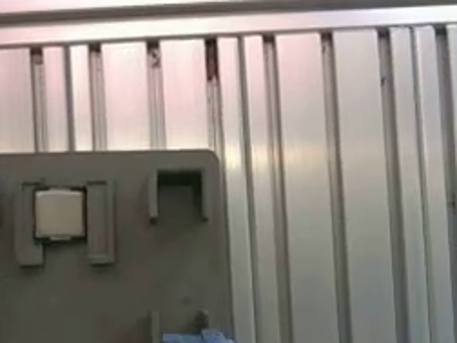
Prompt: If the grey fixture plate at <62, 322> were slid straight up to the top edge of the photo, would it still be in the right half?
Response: No

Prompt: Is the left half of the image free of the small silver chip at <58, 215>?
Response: No

